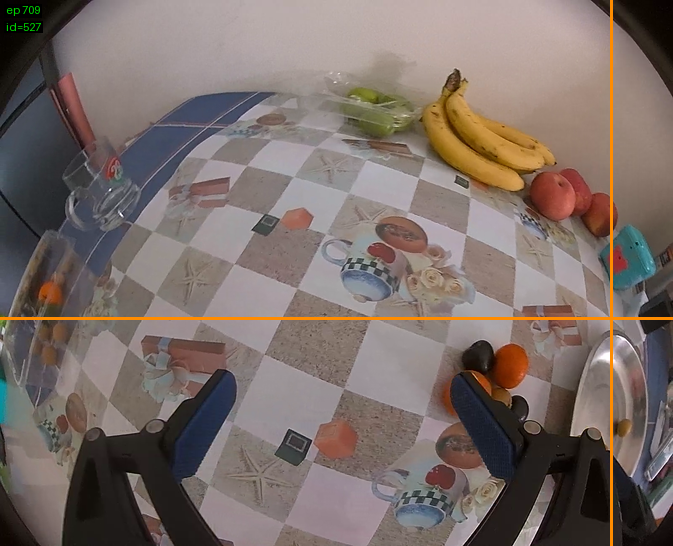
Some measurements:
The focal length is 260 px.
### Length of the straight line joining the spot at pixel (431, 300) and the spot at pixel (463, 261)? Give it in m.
0.06m

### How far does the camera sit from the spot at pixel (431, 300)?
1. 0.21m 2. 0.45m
1

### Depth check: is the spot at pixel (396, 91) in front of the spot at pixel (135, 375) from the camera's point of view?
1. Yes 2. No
2

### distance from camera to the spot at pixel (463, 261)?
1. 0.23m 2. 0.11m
1

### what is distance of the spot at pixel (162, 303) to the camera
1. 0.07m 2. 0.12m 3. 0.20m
3

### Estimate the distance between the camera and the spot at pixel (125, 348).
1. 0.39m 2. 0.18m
2

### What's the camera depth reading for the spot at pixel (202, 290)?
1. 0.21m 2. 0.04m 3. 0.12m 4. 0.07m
1

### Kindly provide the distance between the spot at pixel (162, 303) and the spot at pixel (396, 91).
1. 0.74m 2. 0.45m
2

